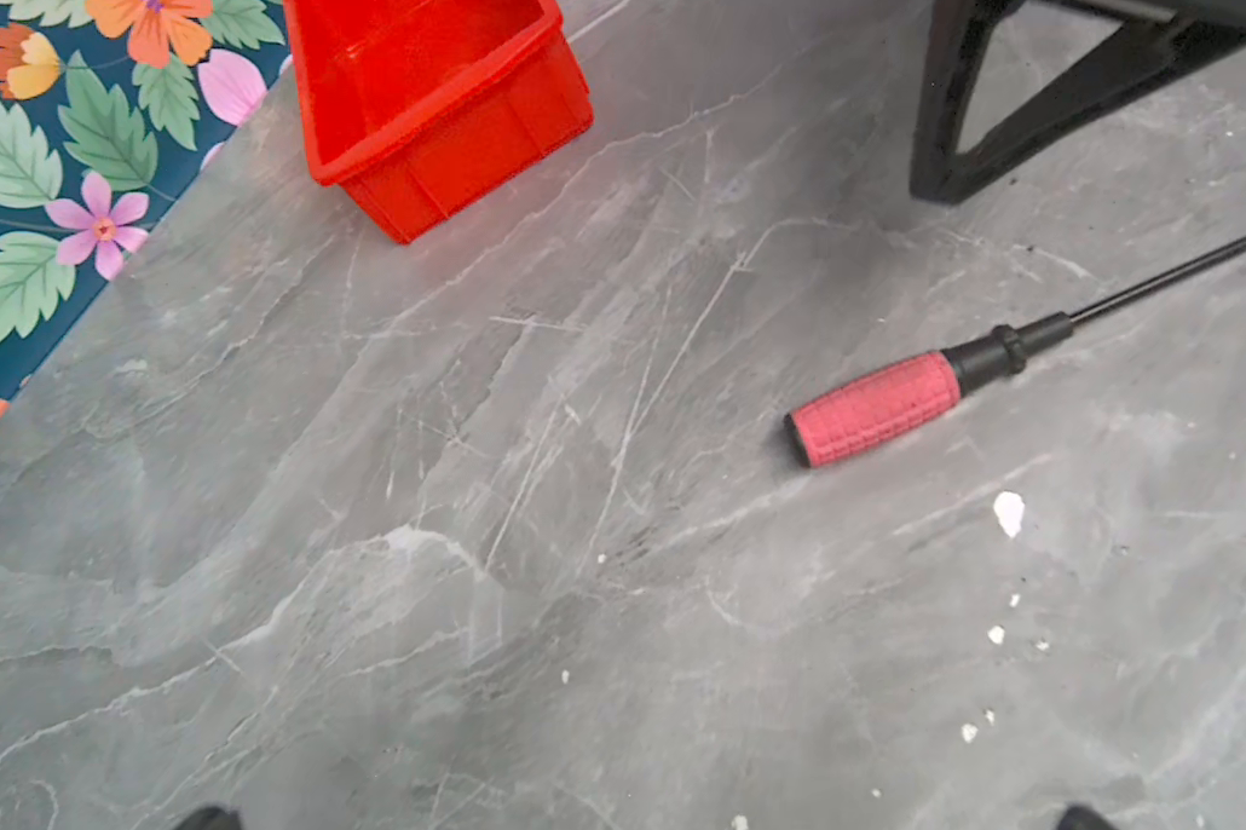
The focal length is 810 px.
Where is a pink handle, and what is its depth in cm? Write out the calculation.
Pixel: (892, 401)
Opposite edges: (798, 444), (954, 373)
Apparent span = sqrt((954 - 798)^2 + (444 - 373)^2) = 171 px
Actual span: about 5.6 cm
Depth = focal length * actual span / apparent span = 810 * 5.6 / 171 = 26.5 cm
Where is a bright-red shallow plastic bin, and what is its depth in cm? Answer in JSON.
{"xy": [456, 114], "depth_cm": 37.1}
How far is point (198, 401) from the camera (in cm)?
42.4
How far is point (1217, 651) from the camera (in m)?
0.219
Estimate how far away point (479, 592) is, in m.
0.309
